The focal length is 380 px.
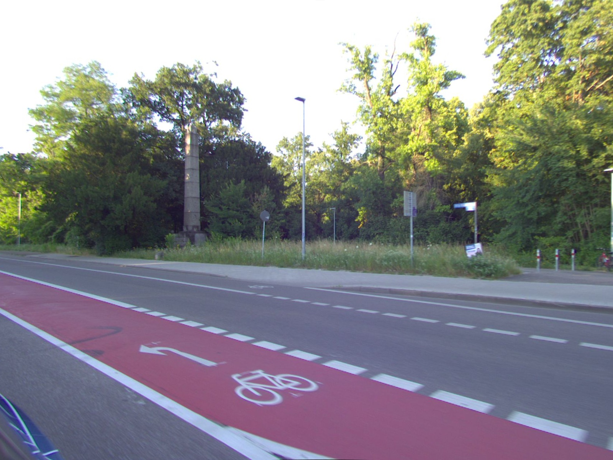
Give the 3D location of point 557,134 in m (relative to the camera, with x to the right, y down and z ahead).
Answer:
(13.52, -4.98, 20.01)

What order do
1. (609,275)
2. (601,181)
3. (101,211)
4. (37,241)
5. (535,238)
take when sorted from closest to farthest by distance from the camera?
1. (609,275)
2. (601,181)
3. (535,238)
4. (101,211)
5. (37,241)

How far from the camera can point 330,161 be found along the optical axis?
62.3 meters

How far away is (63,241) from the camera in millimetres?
49186

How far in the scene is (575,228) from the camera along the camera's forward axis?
19624mm

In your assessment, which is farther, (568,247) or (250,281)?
(568,247)

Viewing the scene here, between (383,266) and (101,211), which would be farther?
(101,211)

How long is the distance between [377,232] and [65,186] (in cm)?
2759

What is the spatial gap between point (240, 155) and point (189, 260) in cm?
1532

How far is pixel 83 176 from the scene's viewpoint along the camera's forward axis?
3080 centimetres

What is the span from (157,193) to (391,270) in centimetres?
2801

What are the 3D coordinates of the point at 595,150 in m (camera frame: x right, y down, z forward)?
(14.82, -3.96, 18.96)

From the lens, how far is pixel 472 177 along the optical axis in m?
41.6

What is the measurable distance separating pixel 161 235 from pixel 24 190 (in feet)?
169

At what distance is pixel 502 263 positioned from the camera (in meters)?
13.8

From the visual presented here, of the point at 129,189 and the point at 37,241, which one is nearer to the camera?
the point at 129,189

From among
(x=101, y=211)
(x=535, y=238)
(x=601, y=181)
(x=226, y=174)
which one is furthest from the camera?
(x=226, y=174)

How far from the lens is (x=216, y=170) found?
3752 cm

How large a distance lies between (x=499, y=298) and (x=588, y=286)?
3.55 m

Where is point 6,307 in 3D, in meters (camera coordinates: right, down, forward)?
(-6.50, 1.63, 8.60)

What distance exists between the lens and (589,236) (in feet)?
70.4

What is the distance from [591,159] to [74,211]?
3542cm

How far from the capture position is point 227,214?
113 feet
